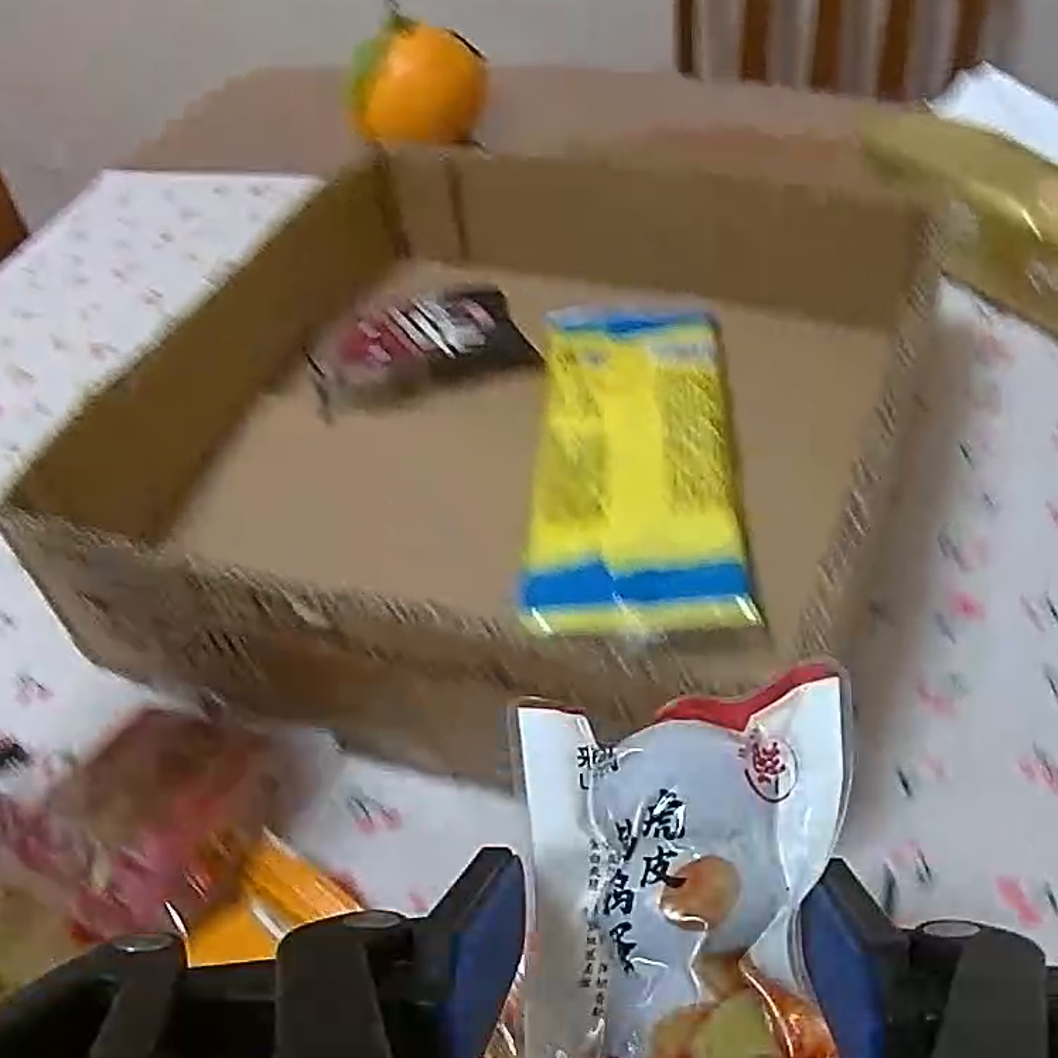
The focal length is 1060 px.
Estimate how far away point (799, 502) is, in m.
0.356
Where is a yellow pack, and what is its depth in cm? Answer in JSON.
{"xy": [638, 473], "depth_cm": 34.4}
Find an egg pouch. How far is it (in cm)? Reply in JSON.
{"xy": [688, 911], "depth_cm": 13.4}
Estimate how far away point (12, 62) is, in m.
1.492
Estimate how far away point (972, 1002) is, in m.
0.082
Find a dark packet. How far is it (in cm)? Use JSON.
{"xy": [419, 338], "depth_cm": 39.8}
